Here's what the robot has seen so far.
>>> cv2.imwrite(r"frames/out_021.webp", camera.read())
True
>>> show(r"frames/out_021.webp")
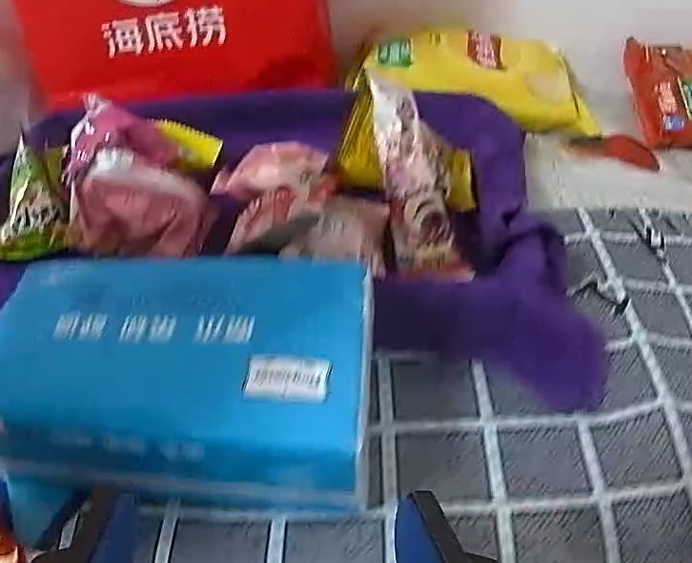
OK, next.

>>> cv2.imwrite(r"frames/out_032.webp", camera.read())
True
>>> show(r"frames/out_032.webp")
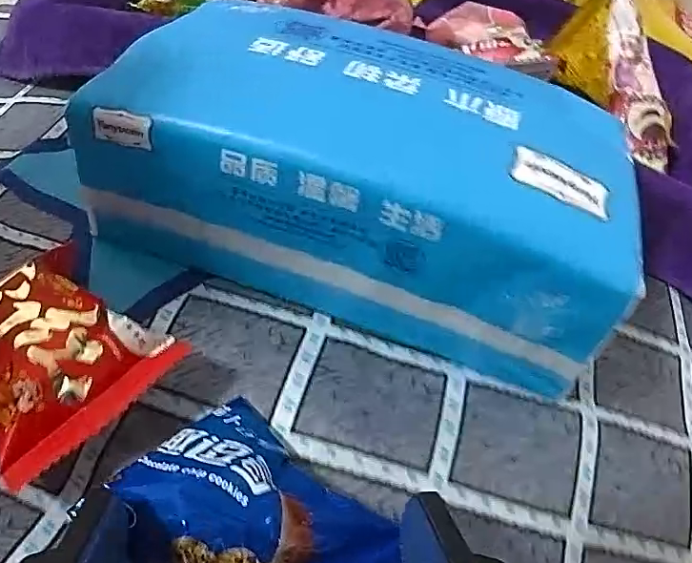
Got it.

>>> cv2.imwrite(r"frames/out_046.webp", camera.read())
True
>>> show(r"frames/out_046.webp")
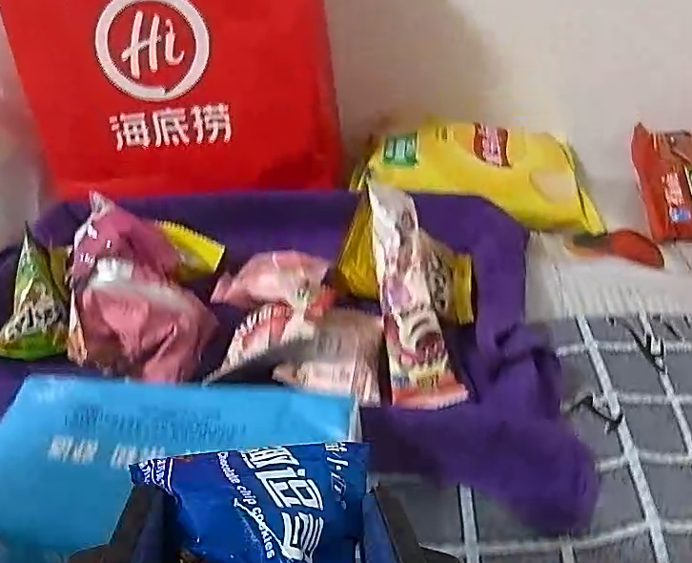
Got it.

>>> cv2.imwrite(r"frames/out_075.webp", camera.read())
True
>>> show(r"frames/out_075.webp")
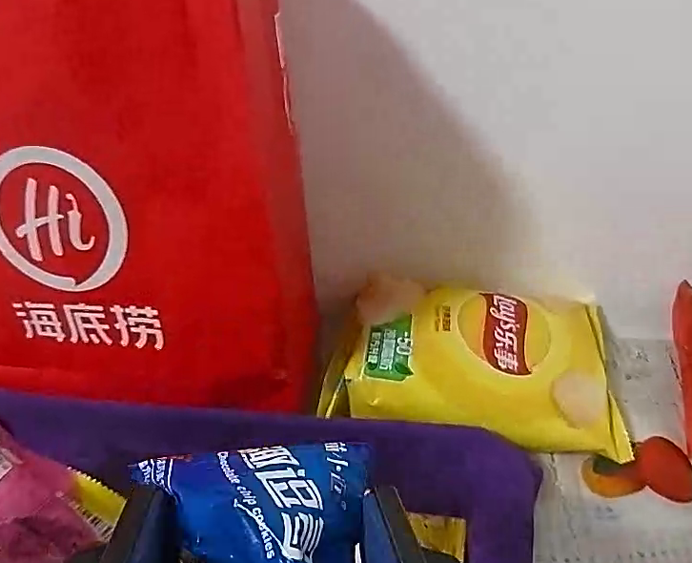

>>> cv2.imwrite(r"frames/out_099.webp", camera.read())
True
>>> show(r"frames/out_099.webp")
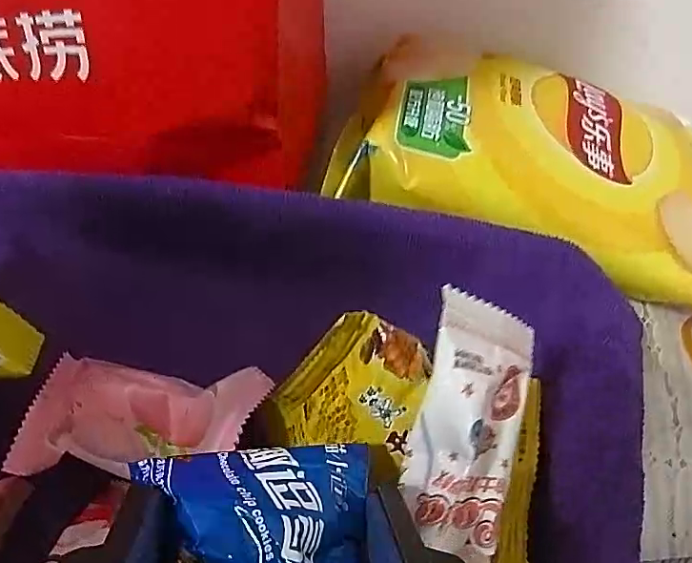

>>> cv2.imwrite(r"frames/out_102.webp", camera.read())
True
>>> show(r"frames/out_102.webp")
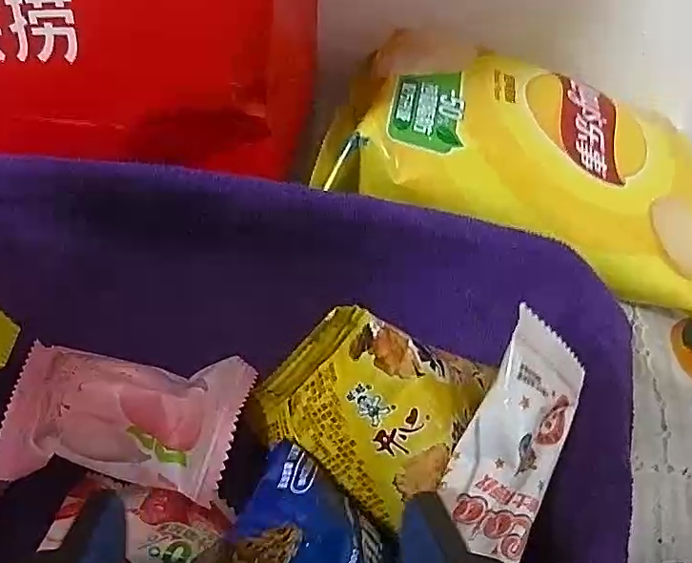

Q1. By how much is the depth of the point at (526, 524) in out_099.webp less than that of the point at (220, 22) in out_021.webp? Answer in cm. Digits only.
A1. 22.5

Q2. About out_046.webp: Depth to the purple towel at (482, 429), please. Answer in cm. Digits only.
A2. 23.8

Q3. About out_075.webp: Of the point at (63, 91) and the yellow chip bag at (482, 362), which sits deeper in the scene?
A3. yellow chip bag at (482, 362)

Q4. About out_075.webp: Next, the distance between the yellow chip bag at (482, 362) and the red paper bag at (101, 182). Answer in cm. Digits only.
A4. 22.7

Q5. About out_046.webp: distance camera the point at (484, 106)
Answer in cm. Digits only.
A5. 49.0

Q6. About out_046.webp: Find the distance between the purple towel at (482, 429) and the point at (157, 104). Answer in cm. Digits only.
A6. 30.9

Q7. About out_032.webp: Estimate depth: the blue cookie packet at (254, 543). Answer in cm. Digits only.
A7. 10.1

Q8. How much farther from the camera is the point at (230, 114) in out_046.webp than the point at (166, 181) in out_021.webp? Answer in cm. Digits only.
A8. 10.9

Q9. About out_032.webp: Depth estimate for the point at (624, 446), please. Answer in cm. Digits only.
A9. 15.7

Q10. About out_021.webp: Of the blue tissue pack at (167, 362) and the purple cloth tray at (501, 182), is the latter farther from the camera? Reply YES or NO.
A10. YES

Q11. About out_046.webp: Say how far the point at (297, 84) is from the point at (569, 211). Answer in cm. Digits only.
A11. 21.1

